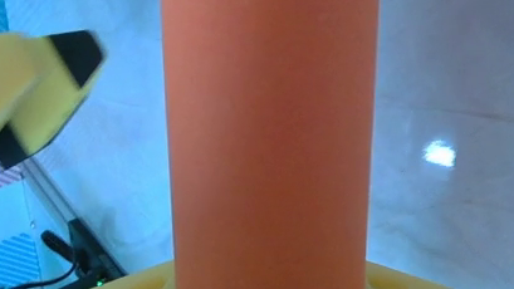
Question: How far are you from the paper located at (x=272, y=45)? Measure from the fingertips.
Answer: The fingertips are 5.4 cm from the paper located at (x=272, y=45).

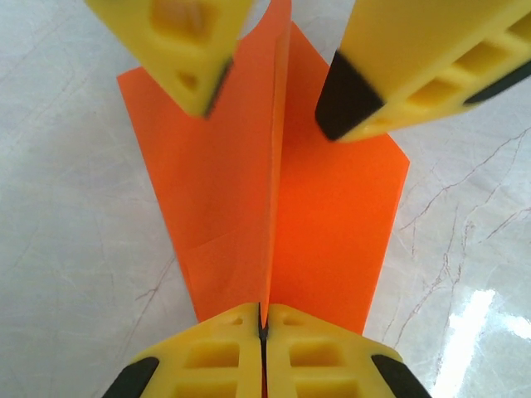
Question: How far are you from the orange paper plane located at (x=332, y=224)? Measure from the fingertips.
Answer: The fingertips are 5.0 cm from the orange paper plane located at (x=332, y=224).

